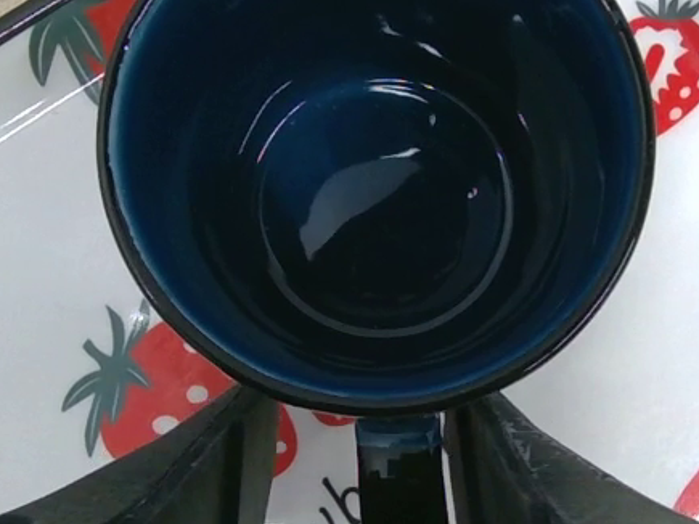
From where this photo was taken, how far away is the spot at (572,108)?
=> I'd estimate 11.7 centimetres.
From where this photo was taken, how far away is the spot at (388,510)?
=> I'd estimate 12.2 centimetres.
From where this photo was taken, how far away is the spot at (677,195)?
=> I'd estimate 19.1 centimetres.
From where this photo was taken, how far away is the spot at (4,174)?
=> I'd estimate 20.0 centimetres.
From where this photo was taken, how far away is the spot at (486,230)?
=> I'd estimate 14.7 centimetres.
